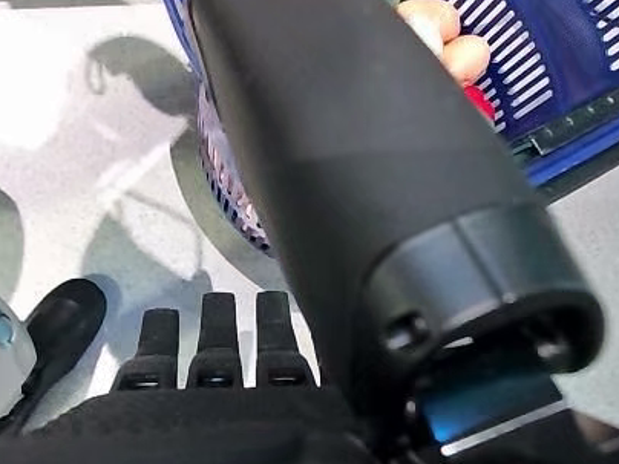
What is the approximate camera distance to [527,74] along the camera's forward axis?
559mm

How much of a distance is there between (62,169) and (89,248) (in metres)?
0.100

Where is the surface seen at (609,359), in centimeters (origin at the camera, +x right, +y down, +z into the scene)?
(40.4, 17.4, 66.1)

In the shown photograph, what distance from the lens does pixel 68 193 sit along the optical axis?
20.09 inches

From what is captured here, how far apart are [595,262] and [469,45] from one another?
1.228 ft

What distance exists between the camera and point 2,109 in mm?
511

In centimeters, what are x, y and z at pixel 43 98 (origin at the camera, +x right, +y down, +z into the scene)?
(-31.2, -15.7, 53.1)

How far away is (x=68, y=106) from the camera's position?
0.538m

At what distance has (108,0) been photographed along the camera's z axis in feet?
1.960

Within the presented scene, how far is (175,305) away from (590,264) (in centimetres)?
58.1

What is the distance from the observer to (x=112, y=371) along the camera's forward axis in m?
0.476

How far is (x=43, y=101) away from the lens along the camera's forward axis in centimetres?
52.9

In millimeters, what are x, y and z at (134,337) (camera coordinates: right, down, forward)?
(-193, 118, 492)

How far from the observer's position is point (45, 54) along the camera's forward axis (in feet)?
1.792

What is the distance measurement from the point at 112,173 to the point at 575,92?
0.508m

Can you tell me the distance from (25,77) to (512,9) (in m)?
0.560

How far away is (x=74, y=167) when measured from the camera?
20.51 inches

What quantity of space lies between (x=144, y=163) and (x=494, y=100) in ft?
1.409
